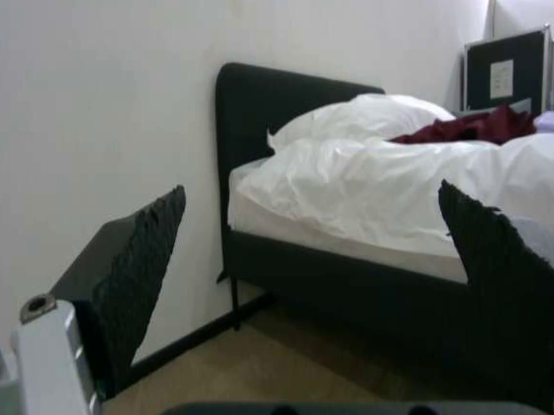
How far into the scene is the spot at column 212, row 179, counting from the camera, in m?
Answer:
Approximately 1.22 metres
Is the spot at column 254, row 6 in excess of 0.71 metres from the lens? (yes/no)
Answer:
Yes
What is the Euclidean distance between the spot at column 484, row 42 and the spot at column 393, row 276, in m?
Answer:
Approximately 3.37 metres
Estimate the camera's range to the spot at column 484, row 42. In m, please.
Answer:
Approximately 3.14 metres
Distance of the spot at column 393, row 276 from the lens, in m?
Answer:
Approximately 0.74 metres
